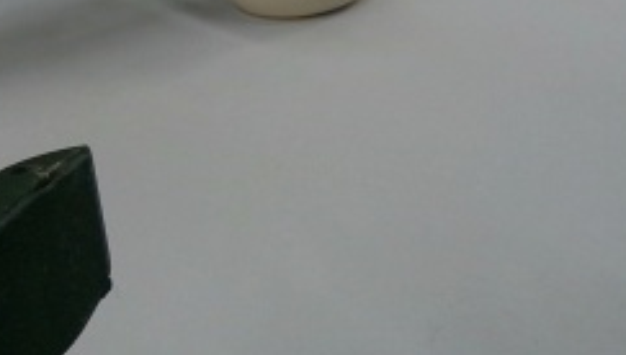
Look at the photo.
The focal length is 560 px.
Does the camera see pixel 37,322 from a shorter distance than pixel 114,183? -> yes
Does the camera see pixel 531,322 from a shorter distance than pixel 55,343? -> no
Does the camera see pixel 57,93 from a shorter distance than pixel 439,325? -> no
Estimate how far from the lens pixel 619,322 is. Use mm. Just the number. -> 154
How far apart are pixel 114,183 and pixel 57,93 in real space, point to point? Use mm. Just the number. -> 104
